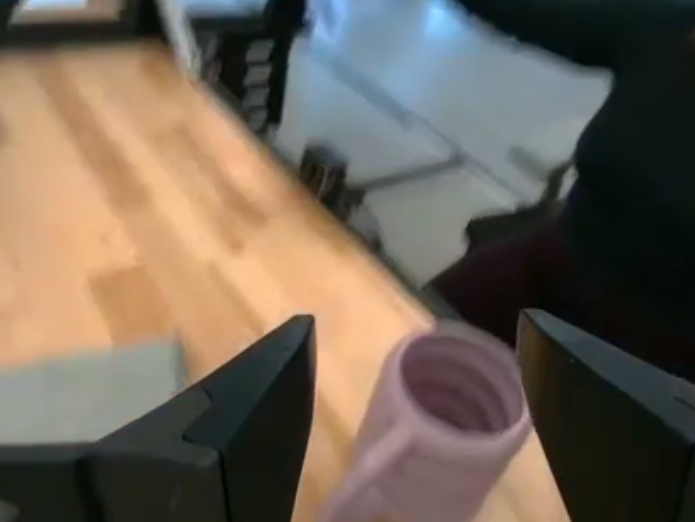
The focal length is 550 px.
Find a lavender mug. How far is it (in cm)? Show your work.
Location: (466, 378)
Opposite edges: (364, 417), (500, 474)
Size in the image = √((500 − 364)² + (474 − 417)²) = 147 px
Real size ≈ 8.2 cm
Depth = focal length × real size / size in the image = 550 × 8.2 / 147 = 30.7 cm
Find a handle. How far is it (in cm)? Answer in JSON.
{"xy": [345, 500], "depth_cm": 27.1}
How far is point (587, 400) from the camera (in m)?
0.079
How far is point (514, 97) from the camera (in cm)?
271.5
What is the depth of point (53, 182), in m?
0.555
